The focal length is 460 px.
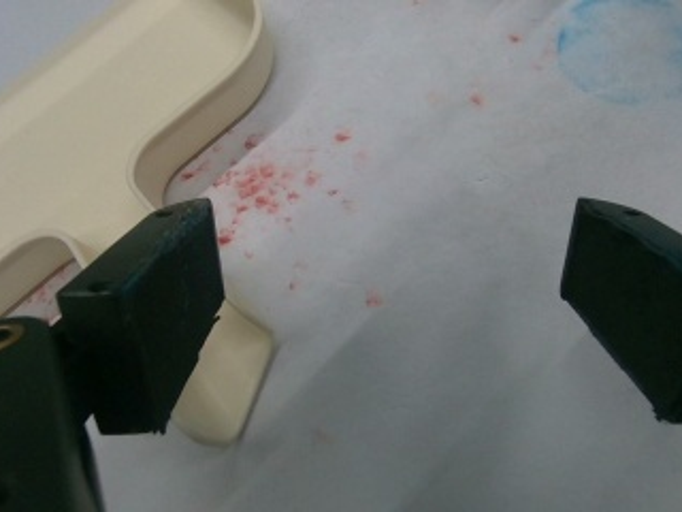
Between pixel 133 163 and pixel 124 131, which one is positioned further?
pixel 124 131

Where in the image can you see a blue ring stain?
(629, 48)

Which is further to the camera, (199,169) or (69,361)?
(199,169)

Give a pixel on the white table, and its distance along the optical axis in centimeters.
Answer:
[472, 353], 11.7 centimeters

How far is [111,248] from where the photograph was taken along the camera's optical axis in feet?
0.27

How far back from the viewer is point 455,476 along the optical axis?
0.351 ft

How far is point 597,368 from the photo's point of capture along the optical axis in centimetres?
10.9

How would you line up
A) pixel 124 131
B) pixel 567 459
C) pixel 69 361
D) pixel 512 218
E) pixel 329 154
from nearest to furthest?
pixel 69 361 < pixel 567 459 < pixel 512 218 < pixel 329 154 < pixel 124 131

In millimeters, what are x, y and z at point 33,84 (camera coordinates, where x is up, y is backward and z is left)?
(72, -201, 129)

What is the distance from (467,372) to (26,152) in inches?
7.17

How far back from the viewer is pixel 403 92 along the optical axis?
0.16 metres

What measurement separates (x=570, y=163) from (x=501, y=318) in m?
0.05

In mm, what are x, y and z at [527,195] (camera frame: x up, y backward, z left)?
(18, -131, -54)

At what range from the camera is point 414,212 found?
13.7cm

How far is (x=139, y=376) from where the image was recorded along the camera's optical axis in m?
0.07

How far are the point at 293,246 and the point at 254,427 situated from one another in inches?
2.06

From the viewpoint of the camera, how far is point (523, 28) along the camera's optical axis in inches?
6.14

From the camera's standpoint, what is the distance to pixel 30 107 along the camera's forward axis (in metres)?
0.20

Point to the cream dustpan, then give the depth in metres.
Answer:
(67,161), 0.178 metres

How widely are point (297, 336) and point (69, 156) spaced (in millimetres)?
118
